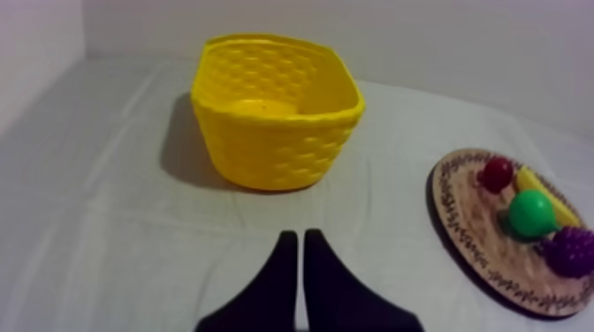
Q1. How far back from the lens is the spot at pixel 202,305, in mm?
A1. 281 mm

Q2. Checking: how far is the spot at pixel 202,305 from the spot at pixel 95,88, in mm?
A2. 470 mm

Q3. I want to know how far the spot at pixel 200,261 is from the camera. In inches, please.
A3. 12.5 in

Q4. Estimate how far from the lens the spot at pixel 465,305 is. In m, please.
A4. 0.318 m

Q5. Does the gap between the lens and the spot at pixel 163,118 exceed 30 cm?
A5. yes

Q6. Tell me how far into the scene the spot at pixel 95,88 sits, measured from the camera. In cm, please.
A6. 53.7 cm

